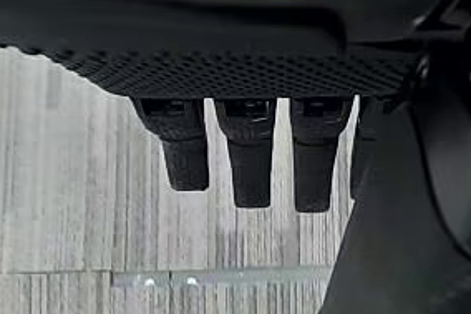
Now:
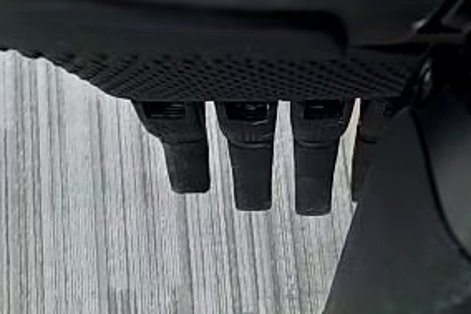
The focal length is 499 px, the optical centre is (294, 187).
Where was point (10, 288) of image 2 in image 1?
[128, 222]
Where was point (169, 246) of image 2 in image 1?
[277, 192]
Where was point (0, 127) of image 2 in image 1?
hidden
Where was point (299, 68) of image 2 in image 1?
on the gripper
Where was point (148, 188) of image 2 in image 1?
hidden
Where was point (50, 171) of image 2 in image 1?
hidden
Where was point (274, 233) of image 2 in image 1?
hidden
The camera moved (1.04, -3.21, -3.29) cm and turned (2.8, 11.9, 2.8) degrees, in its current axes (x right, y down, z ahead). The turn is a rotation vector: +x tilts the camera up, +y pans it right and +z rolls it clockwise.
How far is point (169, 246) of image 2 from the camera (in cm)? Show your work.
In image 1: (277, 192)
Lens distortion: small
Corrected for the turn = (277, 192) rotated by (-2.8, -11.9, -2.8) degrees = (172, 220)
Shift in y = 220 - 246 = -26 px
Pixels from centre = 220 - 187 = 33 px
Depth = (focal length * move down - pixels from centre * move ahead) / shift = (499 * (-3.21) - 33 * (-3.29)) / (-26) = (-1601.79 - (-108.57)) / (-26) = -1493.22 / (-26) = 57.4 cm
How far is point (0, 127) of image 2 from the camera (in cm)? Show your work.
In image 1: hidden, so can't triangulate
Depth: about 59.9 cm
